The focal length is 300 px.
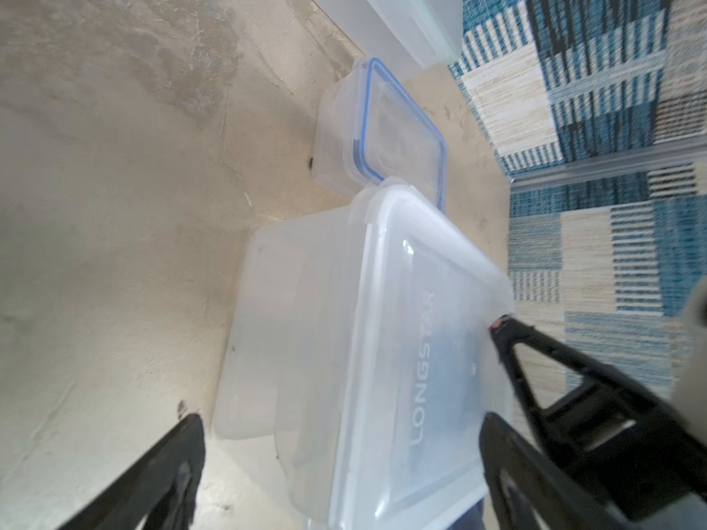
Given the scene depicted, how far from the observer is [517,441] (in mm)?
81

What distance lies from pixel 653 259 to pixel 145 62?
817mm

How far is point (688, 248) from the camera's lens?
0.561m

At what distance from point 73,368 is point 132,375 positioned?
0.073 ft

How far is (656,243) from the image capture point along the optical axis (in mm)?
591

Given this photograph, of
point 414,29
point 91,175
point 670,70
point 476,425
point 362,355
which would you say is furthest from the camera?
point 670,70

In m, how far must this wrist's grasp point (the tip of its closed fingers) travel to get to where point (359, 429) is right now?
0.009

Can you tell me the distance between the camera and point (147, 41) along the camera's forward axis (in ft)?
0.483

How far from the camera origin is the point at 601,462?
16.8cm

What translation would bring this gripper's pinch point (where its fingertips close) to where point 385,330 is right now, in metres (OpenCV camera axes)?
(0.015, -0.024, 0.020)

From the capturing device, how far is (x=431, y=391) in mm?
144

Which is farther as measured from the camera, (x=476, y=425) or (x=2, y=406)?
(x=476, y=425)

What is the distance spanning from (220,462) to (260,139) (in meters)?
0.186

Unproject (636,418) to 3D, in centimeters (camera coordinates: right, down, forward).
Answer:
(14.8, 7.5, 16.3)

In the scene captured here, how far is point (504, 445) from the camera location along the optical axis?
8.4 centimetres

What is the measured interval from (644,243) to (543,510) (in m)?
0.757

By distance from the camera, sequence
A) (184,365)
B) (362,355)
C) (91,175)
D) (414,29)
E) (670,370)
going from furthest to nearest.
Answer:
(670,370) > (414,29) > (184,365) > (91,175) > (362,355)

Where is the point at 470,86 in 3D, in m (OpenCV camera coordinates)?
(0.213, -0.306, 0.541)

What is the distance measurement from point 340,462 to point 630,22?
62.4 centimetres

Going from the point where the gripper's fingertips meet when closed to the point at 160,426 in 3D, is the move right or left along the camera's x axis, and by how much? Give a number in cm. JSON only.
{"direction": "left", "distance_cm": 9.3}

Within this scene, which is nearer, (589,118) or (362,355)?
(362,355)

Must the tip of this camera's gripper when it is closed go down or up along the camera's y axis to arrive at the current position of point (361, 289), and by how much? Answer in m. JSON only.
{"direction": "up", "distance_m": 0.040}

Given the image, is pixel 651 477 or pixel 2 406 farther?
pixel 651 477

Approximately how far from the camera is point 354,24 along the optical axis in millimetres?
253

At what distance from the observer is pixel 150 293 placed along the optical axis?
0.145m

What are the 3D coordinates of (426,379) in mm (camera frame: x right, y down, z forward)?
(33, 49, 139)

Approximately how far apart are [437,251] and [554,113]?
0.601 meters
